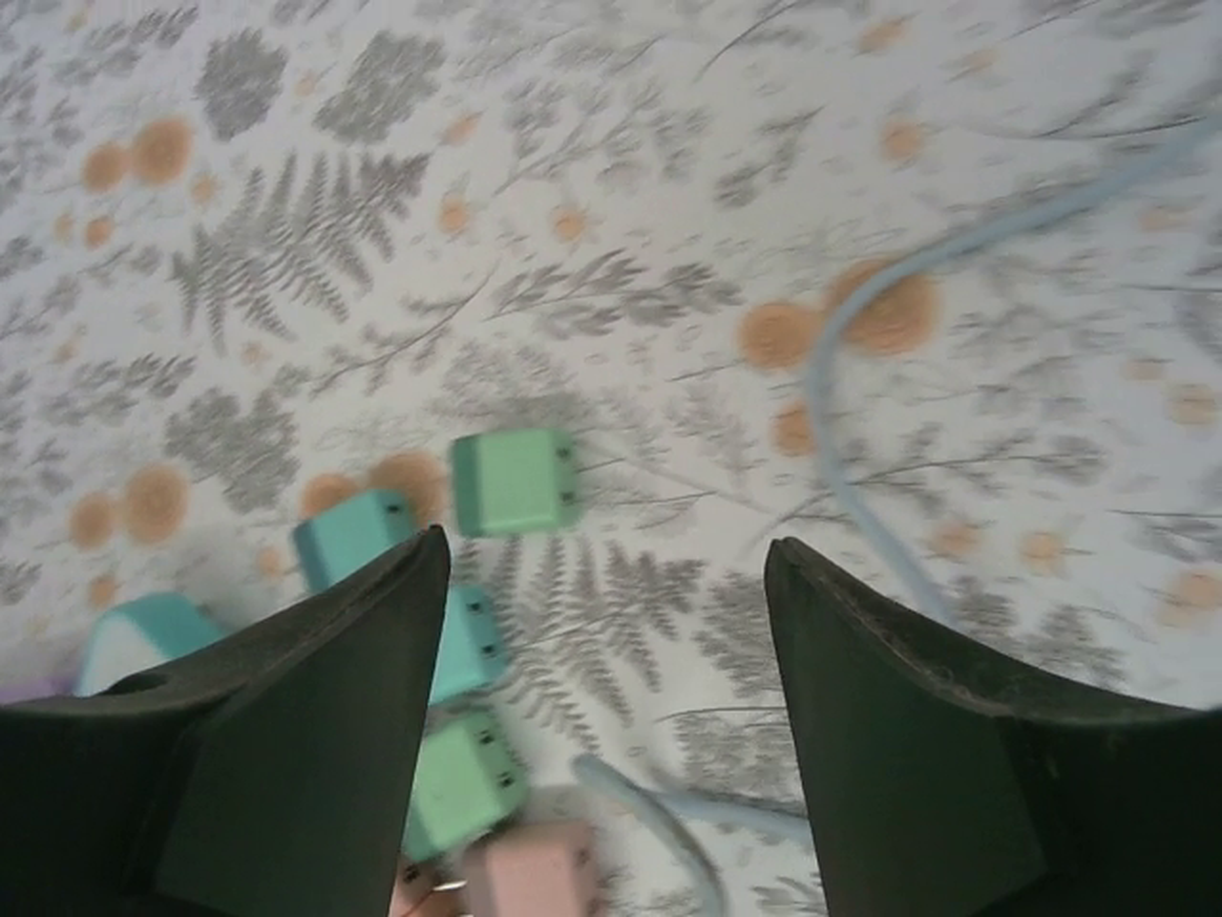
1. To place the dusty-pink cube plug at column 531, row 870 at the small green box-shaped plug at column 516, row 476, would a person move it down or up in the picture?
Up.
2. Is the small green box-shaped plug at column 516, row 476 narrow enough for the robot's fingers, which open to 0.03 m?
No.
